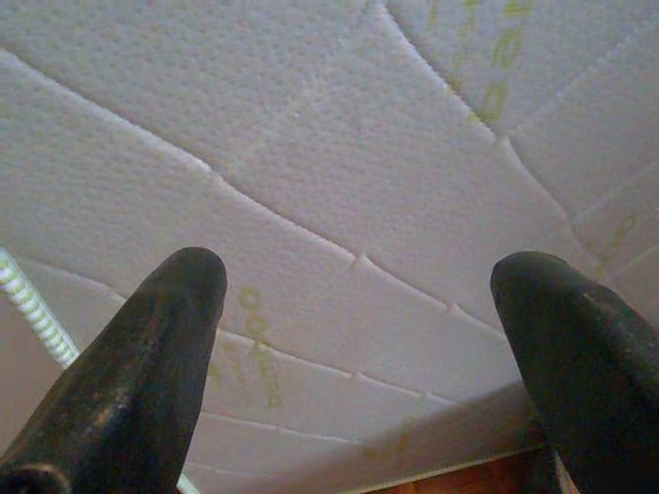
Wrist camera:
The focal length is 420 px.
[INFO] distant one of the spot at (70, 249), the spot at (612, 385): The spot at (70, 249).
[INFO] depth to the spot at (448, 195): 25.5 cm.
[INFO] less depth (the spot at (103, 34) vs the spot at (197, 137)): The spot at (103, 34).
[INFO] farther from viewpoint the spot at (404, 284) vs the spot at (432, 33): The spot at (404, 284).
